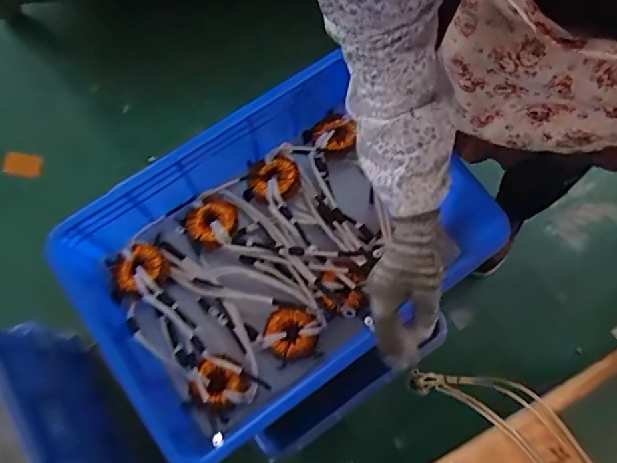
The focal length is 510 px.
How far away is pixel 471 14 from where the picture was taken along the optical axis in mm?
586

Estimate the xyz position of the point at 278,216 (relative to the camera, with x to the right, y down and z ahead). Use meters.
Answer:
(-0.055, -0.027, 0.930)

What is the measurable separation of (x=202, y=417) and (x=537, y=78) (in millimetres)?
714

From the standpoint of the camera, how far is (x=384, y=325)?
48.9cm

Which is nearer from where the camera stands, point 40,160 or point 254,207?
point 254,207

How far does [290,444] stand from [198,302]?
296mm

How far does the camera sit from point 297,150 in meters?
0.96

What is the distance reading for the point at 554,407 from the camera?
0.47 meters

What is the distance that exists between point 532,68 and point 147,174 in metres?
0.56

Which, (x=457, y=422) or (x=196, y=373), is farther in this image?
(x=457, y=422)

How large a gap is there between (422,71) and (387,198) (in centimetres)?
11.9

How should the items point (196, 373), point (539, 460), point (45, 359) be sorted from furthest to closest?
point (45, 359)
point (196, 373)
point (539, 460)

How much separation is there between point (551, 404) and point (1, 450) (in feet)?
2.92

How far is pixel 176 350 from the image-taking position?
2.828 feet

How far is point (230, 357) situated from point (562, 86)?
2.066ft

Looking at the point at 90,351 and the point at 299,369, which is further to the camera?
the point at 90,351

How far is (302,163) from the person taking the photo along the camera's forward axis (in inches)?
37.62

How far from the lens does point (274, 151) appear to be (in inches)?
38.10

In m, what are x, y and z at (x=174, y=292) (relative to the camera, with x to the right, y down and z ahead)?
(-0.238, 0.109, 0.896)

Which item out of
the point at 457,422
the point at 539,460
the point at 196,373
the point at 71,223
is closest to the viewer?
the point at 539,460

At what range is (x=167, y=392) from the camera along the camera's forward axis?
836 millimetres

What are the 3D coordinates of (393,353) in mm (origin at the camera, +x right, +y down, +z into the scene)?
(83, 120, 499)

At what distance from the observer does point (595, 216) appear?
1.24 metres
